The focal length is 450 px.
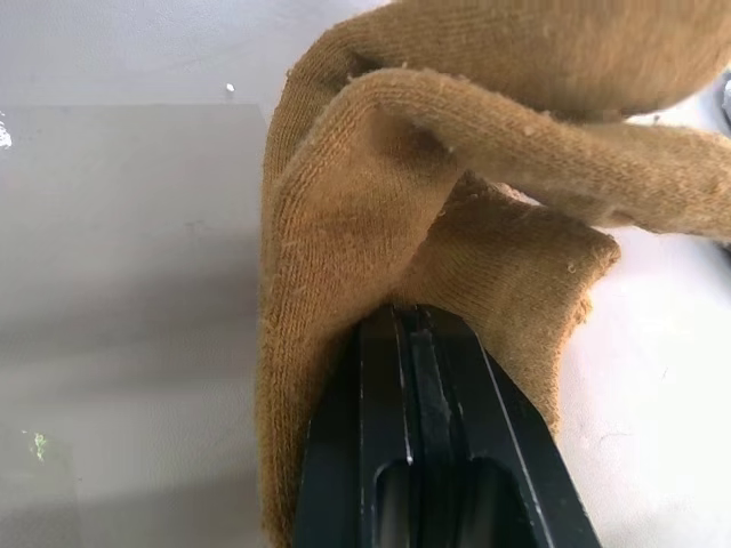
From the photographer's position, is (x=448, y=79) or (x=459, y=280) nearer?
(x=448, y=79)

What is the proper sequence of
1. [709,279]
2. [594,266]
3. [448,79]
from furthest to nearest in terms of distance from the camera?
[709,279], [594,266], [448,79]

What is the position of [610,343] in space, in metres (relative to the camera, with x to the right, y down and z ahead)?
(0.067, 0.019, 0.119)

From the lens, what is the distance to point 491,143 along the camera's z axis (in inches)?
2.37

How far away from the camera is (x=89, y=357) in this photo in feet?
0.263

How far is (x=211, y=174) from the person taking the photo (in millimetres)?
103

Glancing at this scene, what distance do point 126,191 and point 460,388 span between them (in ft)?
0.258

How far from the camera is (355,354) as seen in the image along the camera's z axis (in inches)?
3.04

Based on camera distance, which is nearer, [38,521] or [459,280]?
[38,521]

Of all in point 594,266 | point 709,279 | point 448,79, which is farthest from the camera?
point 709,279

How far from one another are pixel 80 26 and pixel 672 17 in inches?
4.78

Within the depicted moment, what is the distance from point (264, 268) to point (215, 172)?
0.145ft

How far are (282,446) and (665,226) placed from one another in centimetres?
6.6

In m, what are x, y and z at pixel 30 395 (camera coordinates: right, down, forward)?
(-0.056, 0.021, 0.075)

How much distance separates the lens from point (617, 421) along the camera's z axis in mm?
109

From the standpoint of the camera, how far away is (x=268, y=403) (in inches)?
2.75

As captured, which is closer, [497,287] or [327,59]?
[327,59]

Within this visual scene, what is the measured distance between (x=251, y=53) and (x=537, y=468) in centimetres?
11.8

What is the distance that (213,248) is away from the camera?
0.310 feet

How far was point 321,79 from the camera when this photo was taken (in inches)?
2.90

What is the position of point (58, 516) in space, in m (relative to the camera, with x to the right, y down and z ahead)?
(-0.047, 0.039, 0.070)

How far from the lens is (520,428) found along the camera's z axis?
60 millimetres

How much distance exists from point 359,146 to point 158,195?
0.177 feet
